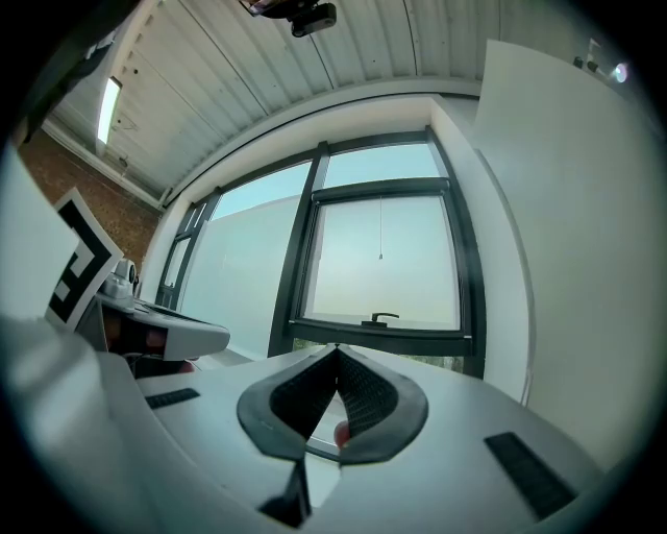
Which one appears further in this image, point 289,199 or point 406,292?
point 289,199

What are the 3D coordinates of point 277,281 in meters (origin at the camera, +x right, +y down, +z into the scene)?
(-0.374, 0.084, 0.959)

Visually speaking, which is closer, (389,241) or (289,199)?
(389,241)

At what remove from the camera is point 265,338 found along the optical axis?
0.86 meters

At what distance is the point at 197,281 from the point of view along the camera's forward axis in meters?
1.33

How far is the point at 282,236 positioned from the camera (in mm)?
1070

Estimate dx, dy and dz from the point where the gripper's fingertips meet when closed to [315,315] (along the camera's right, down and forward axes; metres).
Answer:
(-0.109, 0.204, 0.715)

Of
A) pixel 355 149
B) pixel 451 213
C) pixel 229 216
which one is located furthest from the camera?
pixel 229 216

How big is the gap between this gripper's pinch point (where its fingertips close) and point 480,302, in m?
0.71

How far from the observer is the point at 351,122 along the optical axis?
1031mm

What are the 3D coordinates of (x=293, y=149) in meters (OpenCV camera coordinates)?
(-0.430, -1.171, 1.316)

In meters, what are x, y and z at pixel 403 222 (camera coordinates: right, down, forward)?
(0.383, -0.258, 0.842)

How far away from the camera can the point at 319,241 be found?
0.97m

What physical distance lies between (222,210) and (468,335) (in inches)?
97.43

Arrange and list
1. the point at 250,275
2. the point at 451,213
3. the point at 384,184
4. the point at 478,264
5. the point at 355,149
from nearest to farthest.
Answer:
the point at 478,264
the point at 451,213
the point at 384,184
the point at 250,275
the point at 355,149

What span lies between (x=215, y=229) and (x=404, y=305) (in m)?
1.98

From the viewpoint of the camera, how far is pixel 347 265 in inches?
33.87

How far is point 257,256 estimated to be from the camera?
109.7 cm

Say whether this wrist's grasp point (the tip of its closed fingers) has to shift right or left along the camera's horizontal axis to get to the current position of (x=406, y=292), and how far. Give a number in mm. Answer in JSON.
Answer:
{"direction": "right", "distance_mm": 345}

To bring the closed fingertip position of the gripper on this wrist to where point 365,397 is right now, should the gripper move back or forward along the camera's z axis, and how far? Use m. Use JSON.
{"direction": "back", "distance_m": 0.032}

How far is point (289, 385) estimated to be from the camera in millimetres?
63

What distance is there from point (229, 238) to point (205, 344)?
5.127 feet

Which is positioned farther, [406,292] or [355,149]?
[355,149]

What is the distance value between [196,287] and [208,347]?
5.936 feet

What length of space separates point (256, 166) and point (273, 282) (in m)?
1.46

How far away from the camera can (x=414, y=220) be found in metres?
0.83

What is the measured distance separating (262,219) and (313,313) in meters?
0.92
